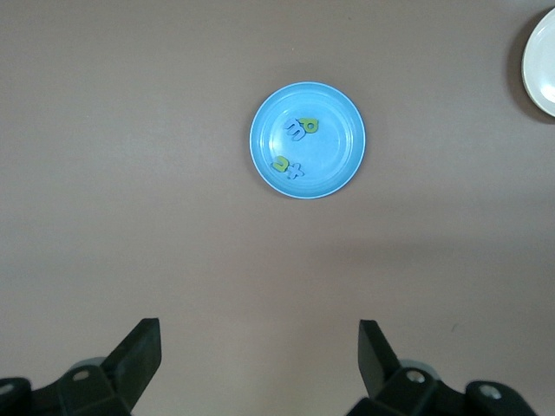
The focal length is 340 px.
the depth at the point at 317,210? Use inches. Looks like 24.4 in.
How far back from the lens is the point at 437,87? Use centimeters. The depth is 59.0 cm.
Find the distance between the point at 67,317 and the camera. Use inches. Its depth is about 25.6 in.
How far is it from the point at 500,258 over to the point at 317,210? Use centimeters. Close to 35.9 cm.
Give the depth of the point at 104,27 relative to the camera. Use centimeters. Looks like 58.2 cm.
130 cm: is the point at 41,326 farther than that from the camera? no
